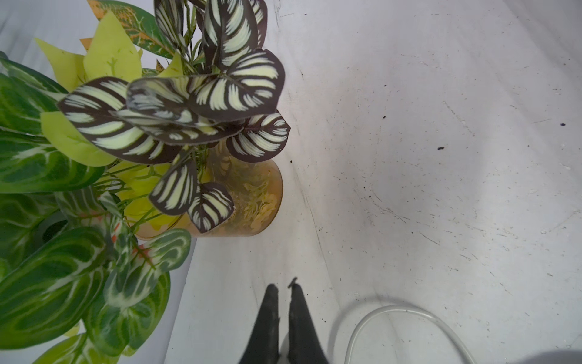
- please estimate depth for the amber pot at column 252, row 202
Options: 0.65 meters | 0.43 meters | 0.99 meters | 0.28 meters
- 0.28 meters
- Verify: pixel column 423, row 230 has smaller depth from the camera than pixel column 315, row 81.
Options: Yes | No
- Yes
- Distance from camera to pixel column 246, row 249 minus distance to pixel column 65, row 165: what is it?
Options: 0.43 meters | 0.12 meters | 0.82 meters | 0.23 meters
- 0.23 meters
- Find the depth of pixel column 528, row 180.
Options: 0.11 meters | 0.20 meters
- 0.20 meters
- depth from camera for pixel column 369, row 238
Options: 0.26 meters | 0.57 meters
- 0.26 meters
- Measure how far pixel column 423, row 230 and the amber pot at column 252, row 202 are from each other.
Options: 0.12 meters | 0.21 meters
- 0.21 meters
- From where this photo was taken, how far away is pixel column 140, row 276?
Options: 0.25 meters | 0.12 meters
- 0.12 meters
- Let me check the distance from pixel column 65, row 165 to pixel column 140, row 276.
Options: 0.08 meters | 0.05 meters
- 0.08 meters
